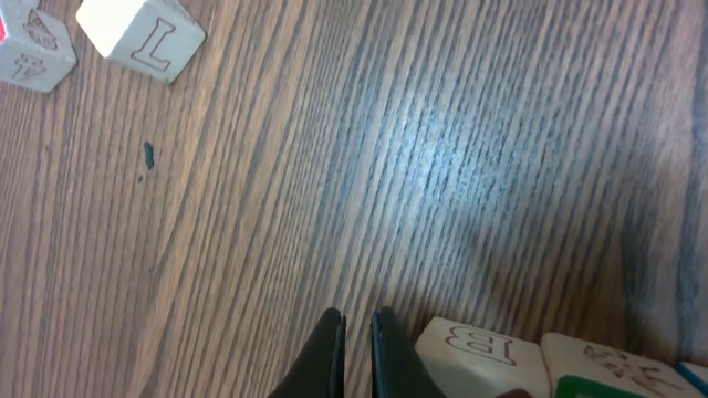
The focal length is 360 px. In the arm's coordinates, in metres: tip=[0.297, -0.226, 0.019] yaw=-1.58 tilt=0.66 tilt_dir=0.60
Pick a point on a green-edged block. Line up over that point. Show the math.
Green-edged block: at (581, 383)
Going straight down, the gripper lands at: (383, 306)
Error right in the image ≈ 0.052 m
Error up in the image ≈ -0.005 m
Image right, in the arm's axes = (cos(yaw), sin(yaw)) = (cos(-1.58), sin(-1.58)) = (-0.009, -1.000)
Image up, in the arm's axes = (-sin(yaw), cos(yaw)) = (1.000, -0.009)
Move = error right * image right + error up * image up = 0.052 * (-0.009, -1.000) + (-0.005) * (1.000, -0.009) = (-0.005, -0.052) m
Goal = tip + move = (0.297, -0.226) + (-0.005, -0.052) = (0.292, -0.278) m
Length of the move = sqrt((-0.005)^2 + (-0.052)^2) = 0.052 m
Lined up before moving (within 0.02 m)? 0.052 >= 0.02, so no
